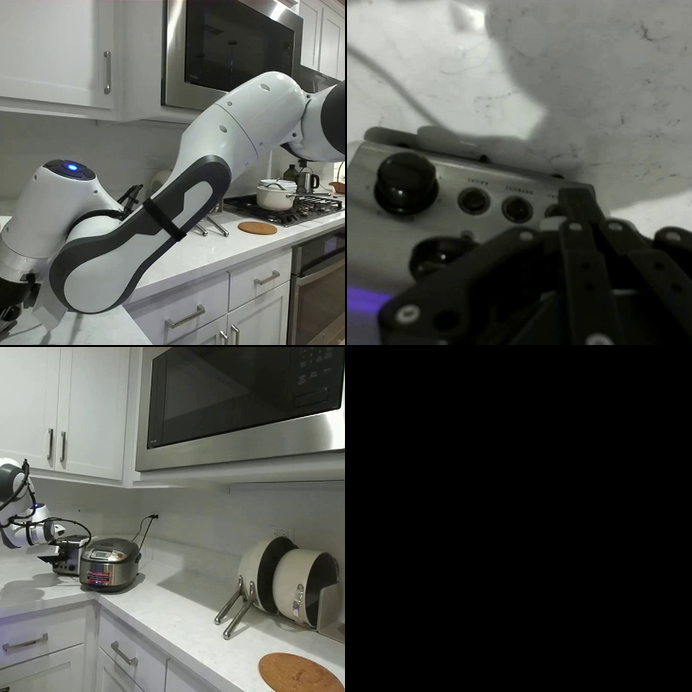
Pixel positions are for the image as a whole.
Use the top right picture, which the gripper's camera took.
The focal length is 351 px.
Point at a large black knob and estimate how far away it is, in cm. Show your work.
Pixel: (407, 182)
Edges: (403, 215), (410, 152)
Size in pixels = sqrt((410 - 403)^2 + (215 - 152)^2) = 63 px
Actual size ≈ 3.1 cm
Depth = focal length * actual size / size in pixels = 351 * 3.1 / 63 = 17.3 cm
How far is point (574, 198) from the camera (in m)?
0.153
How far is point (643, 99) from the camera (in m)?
0.173
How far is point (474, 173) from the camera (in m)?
0.194
